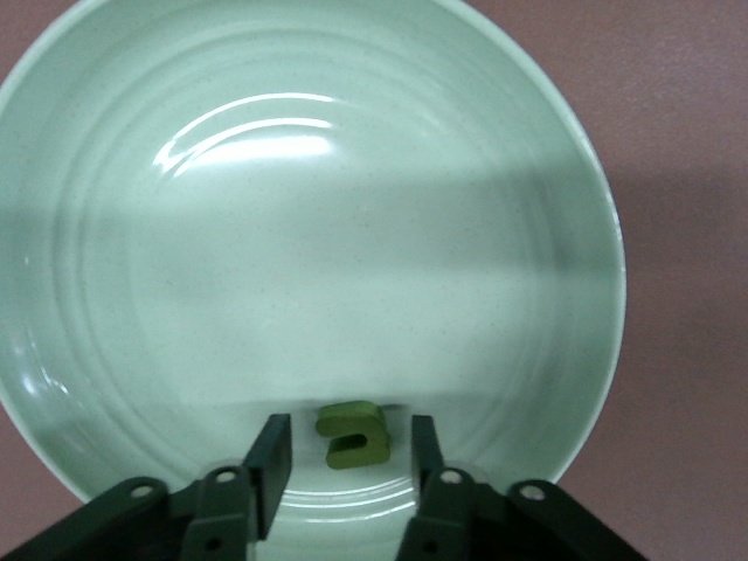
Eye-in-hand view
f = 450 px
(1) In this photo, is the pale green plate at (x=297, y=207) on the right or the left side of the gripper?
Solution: left
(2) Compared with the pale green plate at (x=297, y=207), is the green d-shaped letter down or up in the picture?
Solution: down
